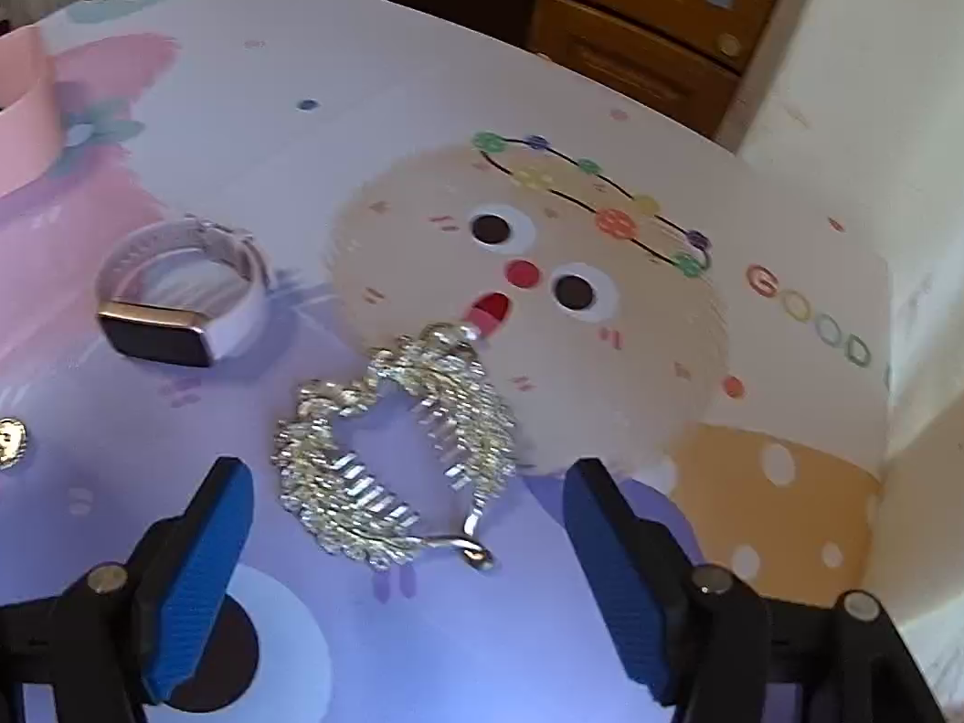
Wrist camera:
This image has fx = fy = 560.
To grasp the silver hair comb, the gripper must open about 2.9 inches.
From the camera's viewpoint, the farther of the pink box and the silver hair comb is the pink box.
